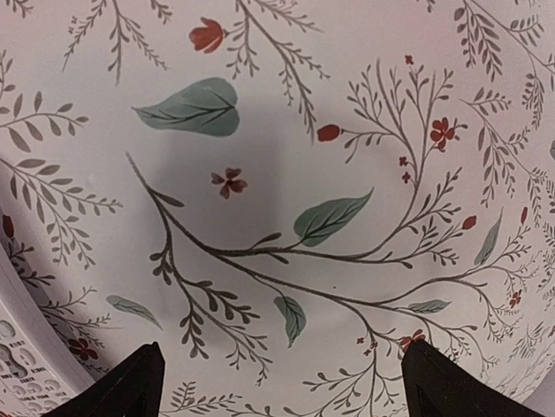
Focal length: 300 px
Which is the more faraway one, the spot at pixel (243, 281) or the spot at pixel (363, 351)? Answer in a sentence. Measured from the camera, the farther of the spot at pixel (243, 281) and the spot at pixel (363, 351) is the spot at pixel (363, 351).
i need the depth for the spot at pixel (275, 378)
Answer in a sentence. In camera coordinates, the spot at pixel (275, 378) has a depth of 5.0 inches.
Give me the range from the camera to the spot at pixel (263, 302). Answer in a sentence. From the lens, the spot at pixel (263, 302) is about 4.5 inches away.
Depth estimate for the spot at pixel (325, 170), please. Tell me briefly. The spot at pixel (325, 170) sits 4.1 inches from the camera.
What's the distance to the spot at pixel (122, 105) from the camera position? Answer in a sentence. In camera coordinates, the spot at pixel (122, 105) has a depth of 3.4 inches.
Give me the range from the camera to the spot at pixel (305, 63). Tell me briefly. The spot at pixel (305, 63) sits 3.7 inches from the camera.
